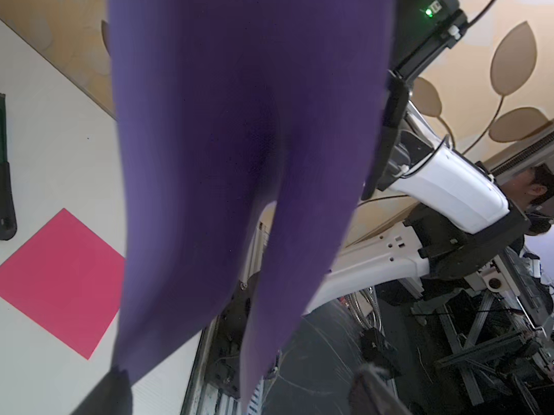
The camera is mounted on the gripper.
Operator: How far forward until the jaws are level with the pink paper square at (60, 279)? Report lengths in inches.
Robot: About 11.2 in, forward only.
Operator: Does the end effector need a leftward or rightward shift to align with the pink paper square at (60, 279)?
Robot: Pretty sure it's left.
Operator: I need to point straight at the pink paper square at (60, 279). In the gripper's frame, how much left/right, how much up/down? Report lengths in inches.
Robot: The gripper should go 9.2 in left and 8.0 in down.
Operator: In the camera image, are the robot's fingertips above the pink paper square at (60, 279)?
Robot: No.
